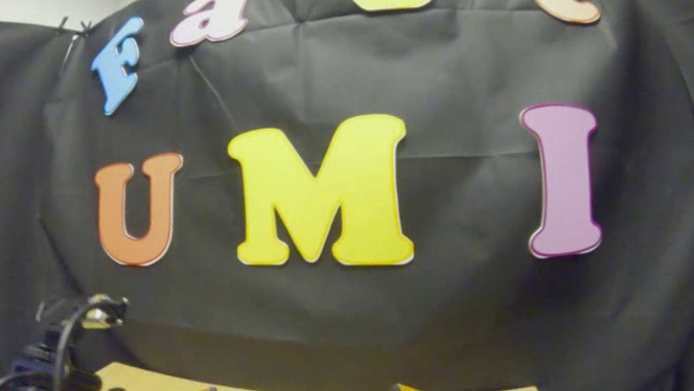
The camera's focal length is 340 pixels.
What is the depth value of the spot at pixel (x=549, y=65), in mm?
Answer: It's about 553 mm away.
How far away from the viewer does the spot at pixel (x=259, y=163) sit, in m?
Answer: 0.671 m, roughly.
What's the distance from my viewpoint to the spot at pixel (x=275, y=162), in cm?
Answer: About 66.4 cm.
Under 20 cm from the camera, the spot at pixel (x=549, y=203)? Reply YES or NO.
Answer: NO
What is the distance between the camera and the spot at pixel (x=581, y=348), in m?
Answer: Its depth is about 0.505 m.
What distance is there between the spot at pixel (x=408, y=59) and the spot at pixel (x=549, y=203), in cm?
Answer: Looks like 40.9 cm.
